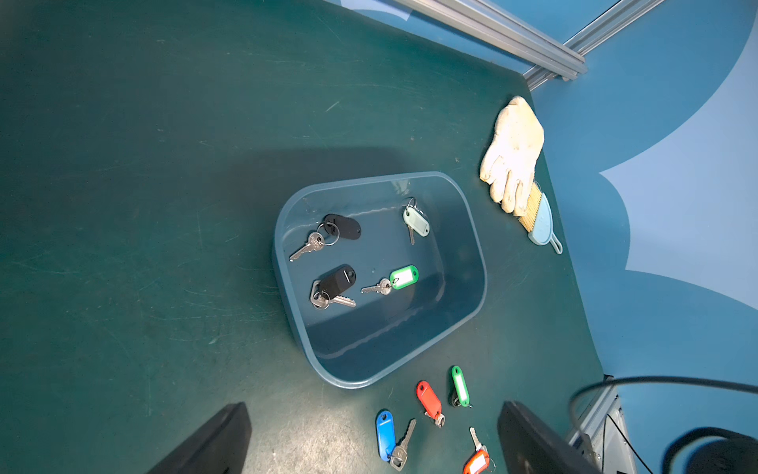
**If the green-tagged key at (459, 397) switched sides relative to the gripper, would it end up on the camera's left?**
yes

**Using top-left origin pixel coordinates, which of the green-tagged key at (459, 397) or the black-tagged key at (348, 226) has the maximum vertical coordinate?**
the green-tagged key

**If the photo were rotated 90 degrees clockwise, which would be further left: the black-tagged key at (348, 226) or the green-tagged key at (459, 397)?**
the green-tagged key

